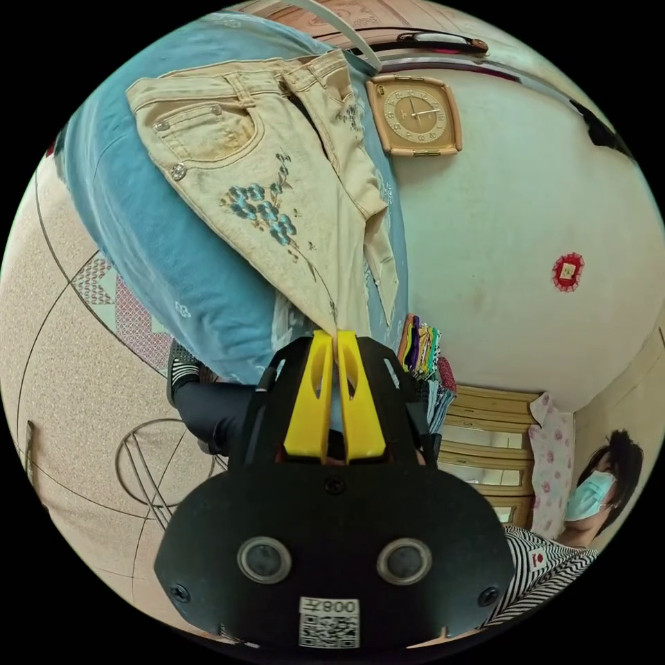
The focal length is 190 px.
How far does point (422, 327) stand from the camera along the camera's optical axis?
1186 millimetres

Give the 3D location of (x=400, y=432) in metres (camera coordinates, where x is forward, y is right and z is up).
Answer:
(0.067, 0.024, -0.036)

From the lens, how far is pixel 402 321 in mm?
1127

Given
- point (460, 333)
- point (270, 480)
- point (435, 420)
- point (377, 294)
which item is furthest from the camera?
point (460, 333)

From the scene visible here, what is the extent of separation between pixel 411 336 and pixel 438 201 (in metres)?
0.765

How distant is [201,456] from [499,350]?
6.890 feet

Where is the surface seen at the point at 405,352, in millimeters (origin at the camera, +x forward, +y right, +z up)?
(1085, 402, -83)

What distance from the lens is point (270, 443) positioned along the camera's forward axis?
0.205 feet

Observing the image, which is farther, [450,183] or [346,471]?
[450,183]

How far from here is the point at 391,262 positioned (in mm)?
664

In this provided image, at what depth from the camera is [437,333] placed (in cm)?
116.4

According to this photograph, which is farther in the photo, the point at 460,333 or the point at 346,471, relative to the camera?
the point at 460,333

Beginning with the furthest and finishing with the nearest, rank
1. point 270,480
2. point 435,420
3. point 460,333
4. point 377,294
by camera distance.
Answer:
point 460,333
point 435,420
point 377,294
point 270,480

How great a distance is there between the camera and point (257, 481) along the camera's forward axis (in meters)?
0.047

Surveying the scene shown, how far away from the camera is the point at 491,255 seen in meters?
0.781

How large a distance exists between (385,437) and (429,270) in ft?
3.858

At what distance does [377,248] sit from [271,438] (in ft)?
1.916

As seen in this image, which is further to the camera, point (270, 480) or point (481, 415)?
point (481, 415)

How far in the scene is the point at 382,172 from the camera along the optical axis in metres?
0.533

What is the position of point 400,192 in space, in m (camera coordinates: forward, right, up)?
(0.745, 0.304, 0.695)

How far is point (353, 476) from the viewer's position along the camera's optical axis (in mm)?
49

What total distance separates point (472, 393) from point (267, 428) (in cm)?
219.1

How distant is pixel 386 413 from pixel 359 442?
1.7cm
